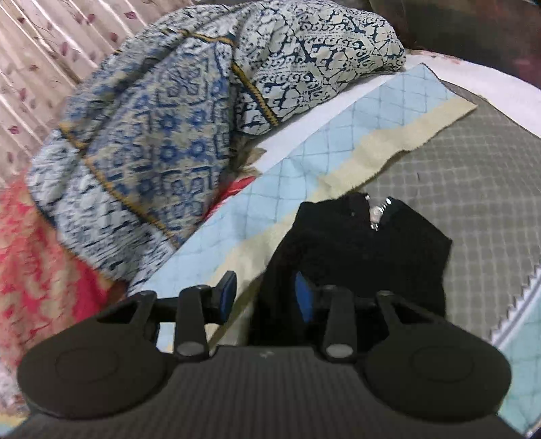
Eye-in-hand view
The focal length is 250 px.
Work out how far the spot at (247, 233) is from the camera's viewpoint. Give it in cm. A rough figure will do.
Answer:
About 22 cm.
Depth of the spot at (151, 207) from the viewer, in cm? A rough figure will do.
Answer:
About 29 cm.
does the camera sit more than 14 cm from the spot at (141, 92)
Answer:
Yes.
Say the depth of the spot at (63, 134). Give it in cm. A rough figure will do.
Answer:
About 27 cm.
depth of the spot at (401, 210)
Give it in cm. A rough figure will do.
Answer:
About 16 cm.
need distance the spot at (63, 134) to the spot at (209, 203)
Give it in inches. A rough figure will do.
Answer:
About 10 in.
